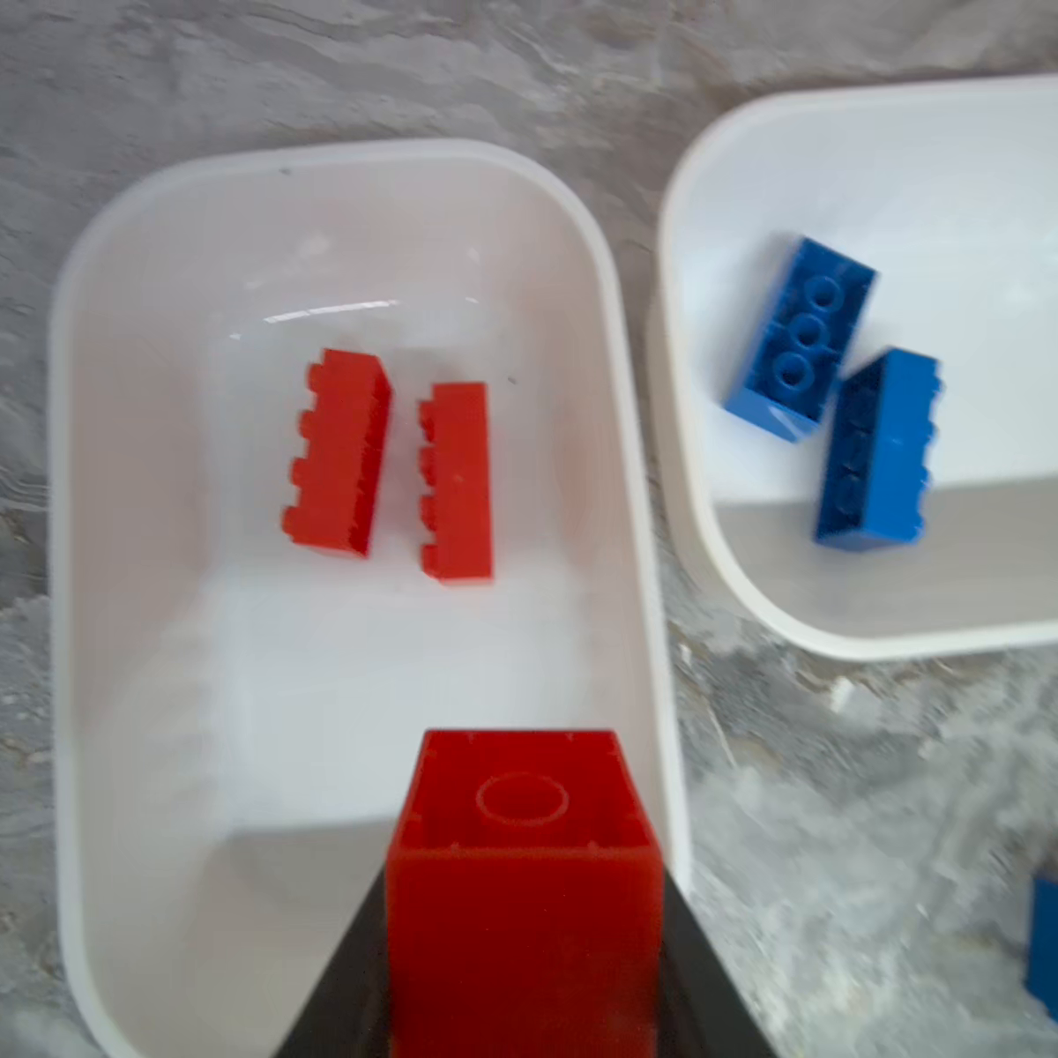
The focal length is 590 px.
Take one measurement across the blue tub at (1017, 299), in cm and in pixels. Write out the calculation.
Real size ≈ 16.6 cm
Edge pixels: (1004, 81), (1038, 645)
Apparent size = sqrt((1038 - 1004)^2 + (645 - 81)^2) = 565 px
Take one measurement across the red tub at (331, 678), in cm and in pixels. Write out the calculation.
Real size ≈ 16.3 cm
Edge pixels: (52, 625), (656, 565)
Apparent size = sqrt((656 - 52)^2 + (625 - 565)^2) = 607 px
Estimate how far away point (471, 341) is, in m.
0.24
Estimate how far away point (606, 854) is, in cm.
6.8
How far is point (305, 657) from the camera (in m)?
0.22
